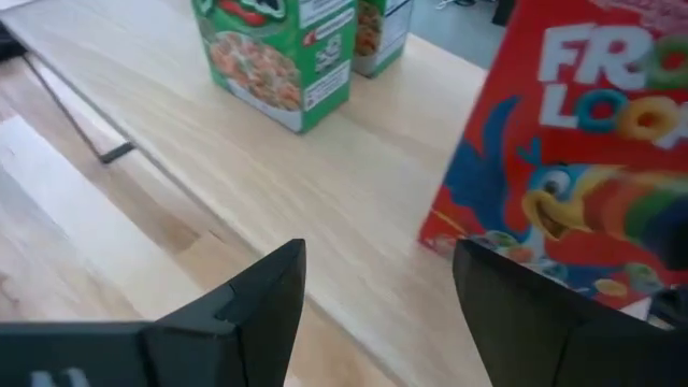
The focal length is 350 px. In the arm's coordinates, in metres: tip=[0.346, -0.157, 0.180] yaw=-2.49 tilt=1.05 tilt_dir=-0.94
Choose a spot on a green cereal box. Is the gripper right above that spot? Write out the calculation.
Green cereal box: pixel (277, 42)
Going straight down, the gripper lands at: (369, 304)
Offset right in the image: about -0.043 m
Offset up in the image: about 0.093 m
Image right, in the arm's axes = (cos(yaw), sin(yaw)) = (cos(-2.49), sin(-2.49)) = (-0.795, -0.606)
Image up, in the arm's axes = (-sin(yaw), cos(yaw)) = (0.606, -0.795)
Move = offset right * image right + offset up * image up = -0.043 * (-0.795, -0.606) + 0.093 * (0.606, -0.795) = (0.091, -0.048) m
New position = tip + move = (0.346, -0.157) + (0.091, -0.048) = (0.437, -0.205) m
Distance to move = sqrt(0.091^2 + (-0.048)^2) = 0.103 m
Lined up (within 0.02 m)? 0.103 >= 0.02, so no
